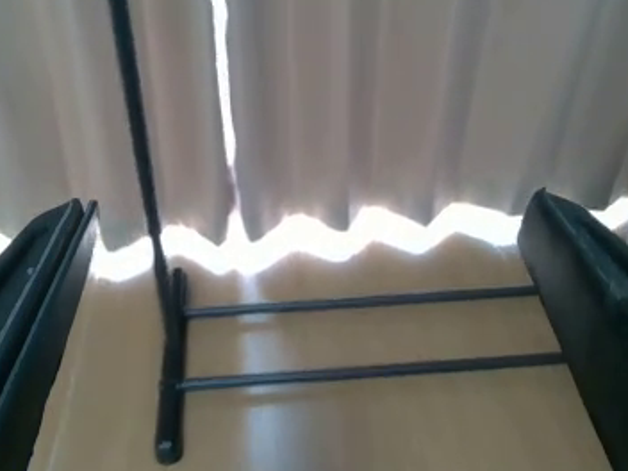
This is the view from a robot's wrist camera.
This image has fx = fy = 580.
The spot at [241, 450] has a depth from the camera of 85cm.
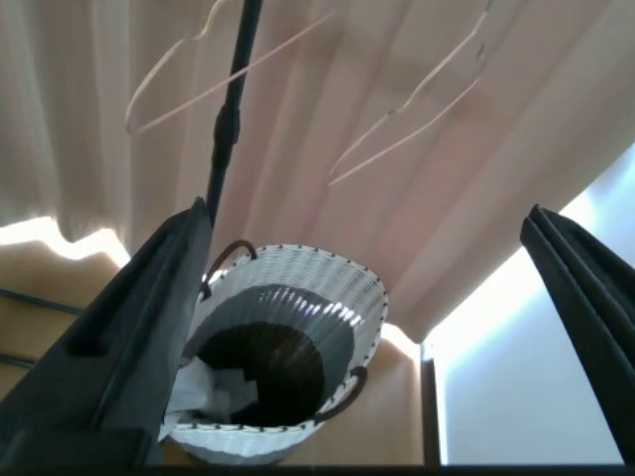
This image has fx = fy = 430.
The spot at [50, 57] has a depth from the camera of 78cm.
